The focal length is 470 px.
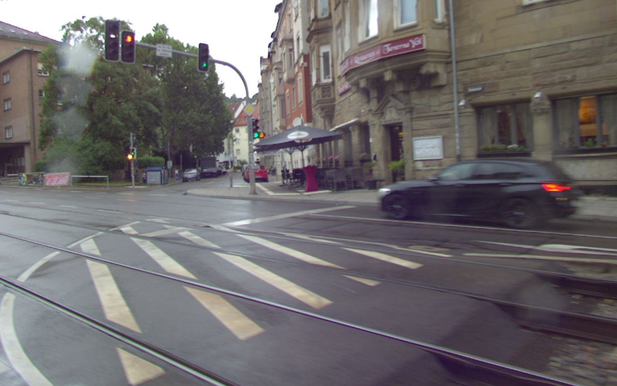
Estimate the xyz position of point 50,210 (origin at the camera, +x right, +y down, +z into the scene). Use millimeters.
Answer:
(-9023, 599, 15746)

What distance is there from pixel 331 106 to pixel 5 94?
48933 mm

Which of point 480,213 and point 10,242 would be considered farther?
point 480,213

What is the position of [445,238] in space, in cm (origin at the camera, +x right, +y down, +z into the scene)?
(243, 79, 893)

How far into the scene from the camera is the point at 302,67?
36.3 meters

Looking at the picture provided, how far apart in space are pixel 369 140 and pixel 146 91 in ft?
102

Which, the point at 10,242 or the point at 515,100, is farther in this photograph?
the point at 515,100

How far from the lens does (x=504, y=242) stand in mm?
8551

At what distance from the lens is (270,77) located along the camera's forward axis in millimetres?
59805

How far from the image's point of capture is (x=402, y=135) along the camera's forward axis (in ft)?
56.5

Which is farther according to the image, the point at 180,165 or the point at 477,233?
the point at 180,165

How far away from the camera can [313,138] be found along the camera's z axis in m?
20.3

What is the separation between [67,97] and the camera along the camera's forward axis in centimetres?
4039

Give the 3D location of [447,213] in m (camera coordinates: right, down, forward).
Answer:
(3.07, 0.43, 10.97)

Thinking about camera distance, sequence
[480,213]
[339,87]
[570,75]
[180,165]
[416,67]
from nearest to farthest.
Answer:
1. [480,213]
2. [570,75]
3. [416,67]
4. [339,87]
5. [180,165]

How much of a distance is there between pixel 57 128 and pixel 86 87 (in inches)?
170

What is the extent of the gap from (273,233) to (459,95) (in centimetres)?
929

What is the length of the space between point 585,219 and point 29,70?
57.1 metres

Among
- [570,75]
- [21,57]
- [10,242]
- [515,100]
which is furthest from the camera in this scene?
[21,57]

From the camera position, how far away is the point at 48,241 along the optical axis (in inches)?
358

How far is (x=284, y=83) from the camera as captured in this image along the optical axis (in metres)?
43.4

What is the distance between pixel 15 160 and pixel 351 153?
155 ft

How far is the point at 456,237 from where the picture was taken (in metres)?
9.13
